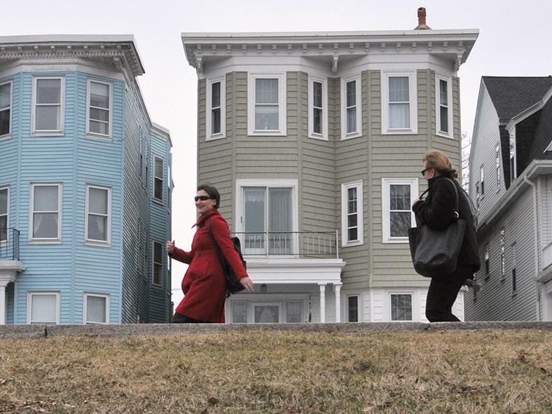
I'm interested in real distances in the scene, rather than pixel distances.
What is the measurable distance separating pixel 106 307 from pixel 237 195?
4031 mm

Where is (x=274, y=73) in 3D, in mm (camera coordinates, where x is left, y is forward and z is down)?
(43, 35486, -3179)

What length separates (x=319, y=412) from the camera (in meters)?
11.6

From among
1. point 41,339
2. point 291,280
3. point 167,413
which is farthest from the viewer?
point 291,280

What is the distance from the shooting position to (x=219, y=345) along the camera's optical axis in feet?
46.2

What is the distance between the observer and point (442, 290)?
14727 millimetres

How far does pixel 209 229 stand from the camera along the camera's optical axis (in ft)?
47.5

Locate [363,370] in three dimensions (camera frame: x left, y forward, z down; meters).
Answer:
(-0.75, 12.75, 1.40)

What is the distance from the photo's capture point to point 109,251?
114 feet

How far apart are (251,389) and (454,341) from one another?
2861 mm

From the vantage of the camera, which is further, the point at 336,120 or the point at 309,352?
the point at 336,120

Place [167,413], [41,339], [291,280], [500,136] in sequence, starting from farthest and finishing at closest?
[500,136] → [291,280] → [41,339] → [167,413]

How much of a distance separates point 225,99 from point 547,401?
24218mm

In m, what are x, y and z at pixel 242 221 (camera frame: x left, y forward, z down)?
(0.78, 34.74, 0.34)

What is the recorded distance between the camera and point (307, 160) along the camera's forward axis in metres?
35.4

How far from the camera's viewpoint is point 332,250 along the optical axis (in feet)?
115

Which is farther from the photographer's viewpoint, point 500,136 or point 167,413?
point 500,136

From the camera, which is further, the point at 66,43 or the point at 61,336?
the point at 66,43

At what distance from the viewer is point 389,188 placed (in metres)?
35.2

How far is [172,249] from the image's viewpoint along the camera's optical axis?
14.4 metres

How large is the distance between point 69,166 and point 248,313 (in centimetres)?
549

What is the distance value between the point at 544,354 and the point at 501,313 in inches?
1121

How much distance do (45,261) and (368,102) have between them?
27.9 ft
